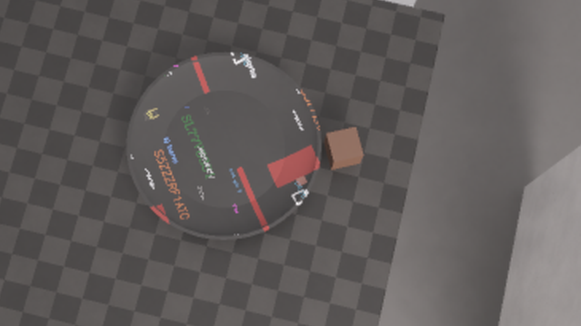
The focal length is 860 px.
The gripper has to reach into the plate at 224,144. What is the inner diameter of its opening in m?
roughly 0.211 metres
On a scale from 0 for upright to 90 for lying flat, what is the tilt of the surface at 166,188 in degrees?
roughly 70°
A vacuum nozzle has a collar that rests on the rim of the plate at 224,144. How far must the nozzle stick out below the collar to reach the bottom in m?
roughly 0.017 metres
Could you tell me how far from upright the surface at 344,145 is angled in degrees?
roughly 90°
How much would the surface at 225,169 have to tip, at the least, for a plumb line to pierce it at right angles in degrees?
roughly 0°
